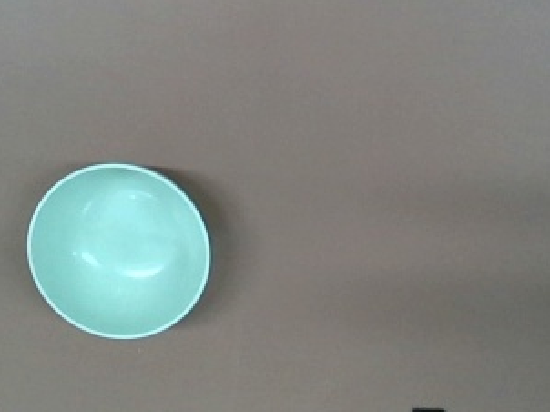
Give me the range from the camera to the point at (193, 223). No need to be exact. The camera is 54 centimeters from the point at (193, 223).
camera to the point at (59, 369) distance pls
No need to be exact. Roughly 60 centimeters.
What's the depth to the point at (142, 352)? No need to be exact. Around 59 centimeters.
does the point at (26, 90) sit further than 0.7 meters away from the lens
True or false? false
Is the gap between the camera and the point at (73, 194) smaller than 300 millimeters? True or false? false
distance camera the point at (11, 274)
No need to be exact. I'd say 58 centimeters.
